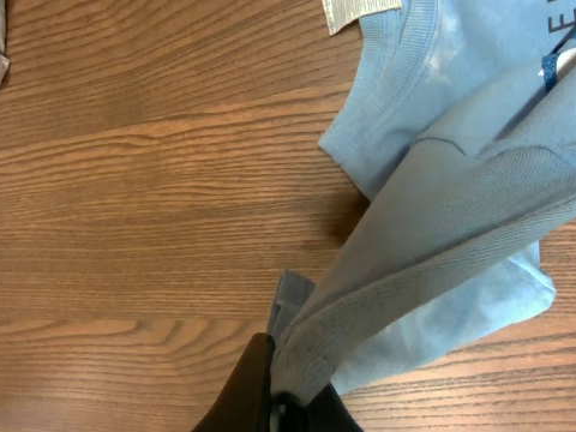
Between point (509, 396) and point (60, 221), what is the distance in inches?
14.77

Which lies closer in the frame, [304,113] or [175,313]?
[304,113]

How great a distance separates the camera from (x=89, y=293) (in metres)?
0.34

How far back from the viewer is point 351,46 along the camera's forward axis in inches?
9.82

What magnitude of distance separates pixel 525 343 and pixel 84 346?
0.36 meters

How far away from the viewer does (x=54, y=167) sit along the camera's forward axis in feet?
1.08

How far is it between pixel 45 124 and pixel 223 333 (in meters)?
0.23

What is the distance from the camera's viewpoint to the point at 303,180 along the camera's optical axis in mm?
273

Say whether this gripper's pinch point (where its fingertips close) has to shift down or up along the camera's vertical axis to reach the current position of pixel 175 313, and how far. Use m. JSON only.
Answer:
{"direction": "down", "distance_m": 0.047}

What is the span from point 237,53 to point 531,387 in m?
0.30

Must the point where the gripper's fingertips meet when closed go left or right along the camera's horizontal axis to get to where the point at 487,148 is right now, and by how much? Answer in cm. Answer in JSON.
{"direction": "right", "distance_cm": 11.7}

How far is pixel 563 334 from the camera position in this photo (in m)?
0.24

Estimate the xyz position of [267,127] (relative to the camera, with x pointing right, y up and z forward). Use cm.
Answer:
(-1.5, 6.2, 27.3)

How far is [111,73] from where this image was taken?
29.8 cm

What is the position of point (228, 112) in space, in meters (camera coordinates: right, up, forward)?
(-0.043, 0.074, 0.279)

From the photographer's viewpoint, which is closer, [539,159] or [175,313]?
[539,159]

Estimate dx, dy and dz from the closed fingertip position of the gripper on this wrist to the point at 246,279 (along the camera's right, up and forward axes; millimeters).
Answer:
(-30, -14, 203)

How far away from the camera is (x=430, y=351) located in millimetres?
260

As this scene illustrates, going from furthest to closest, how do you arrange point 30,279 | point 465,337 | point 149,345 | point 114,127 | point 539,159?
point 30,279 → point 149,345 → point 114,127 → point 465,337 → point 539,159

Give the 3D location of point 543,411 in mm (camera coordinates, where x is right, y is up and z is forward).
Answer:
(168, -129, 257)

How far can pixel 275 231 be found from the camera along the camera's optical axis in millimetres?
285

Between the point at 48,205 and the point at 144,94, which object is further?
the point at 48,205

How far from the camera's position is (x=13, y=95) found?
0.33 meters

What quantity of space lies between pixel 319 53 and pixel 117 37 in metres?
0.16

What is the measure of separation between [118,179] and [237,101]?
0.394ft

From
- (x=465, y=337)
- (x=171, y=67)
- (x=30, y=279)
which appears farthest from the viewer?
(x=30, y=279)

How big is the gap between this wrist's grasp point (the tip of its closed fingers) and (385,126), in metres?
0.19
